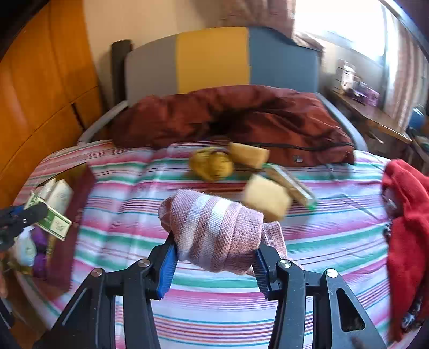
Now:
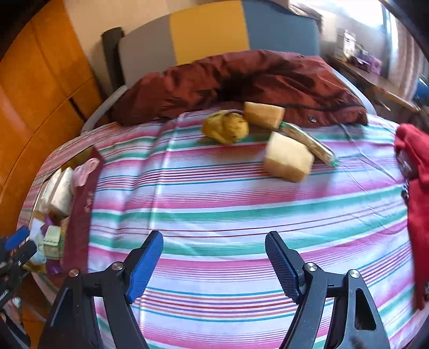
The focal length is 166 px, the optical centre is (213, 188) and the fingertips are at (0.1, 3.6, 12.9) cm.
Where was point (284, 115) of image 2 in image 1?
[269, 156]
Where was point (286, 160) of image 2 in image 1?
[261, 204]
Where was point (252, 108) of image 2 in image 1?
[237, 149]
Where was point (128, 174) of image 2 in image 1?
[116, 197]
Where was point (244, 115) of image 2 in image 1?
[230, 154]
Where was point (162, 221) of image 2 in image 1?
[143, 248]
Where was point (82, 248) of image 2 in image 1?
[68, 259]
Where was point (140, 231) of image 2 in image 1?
[122, 254]
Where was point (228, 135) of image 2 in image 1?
[211, 173]
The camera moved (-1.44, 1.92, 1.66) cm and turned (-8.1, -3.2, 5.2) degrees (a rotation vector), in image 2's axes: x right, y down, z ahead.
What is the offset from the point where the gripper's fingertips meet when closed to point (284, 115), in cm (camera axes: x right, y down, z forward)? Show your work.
In image 1: (269, 156)
Lens distortion: too large to triangulate
Estimated depth ≈ 26.3 cm
Right of the camera ≈ 13.0 cm
Down from the camera ≈ -13.3 cm
From the fingertips = (right, down, depth) - fingertips = (13.0, -13.3, 26.3) - (0.1, 3.6, 12.9) = (12.9, -16.9, 13.4) cm
Between the fingers? no
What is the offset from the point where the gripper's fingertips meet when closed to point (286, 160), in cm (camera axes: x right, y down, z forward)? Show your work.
In image 1: (261, 204)
Lens distortion: too large to triangulate
Estimated depth ≈ 19.0 cm
Right of the camera ≈ 9.0 cm
Down from the camera ≈ -3.4 cm
From the fingertips = (right, down, depth) - fingertips = (9.0, -3.4, 19.0) - (0.1, 3.6, 12.9) = (8.9, -7.0, 6.1) cm
Between the fingers? no
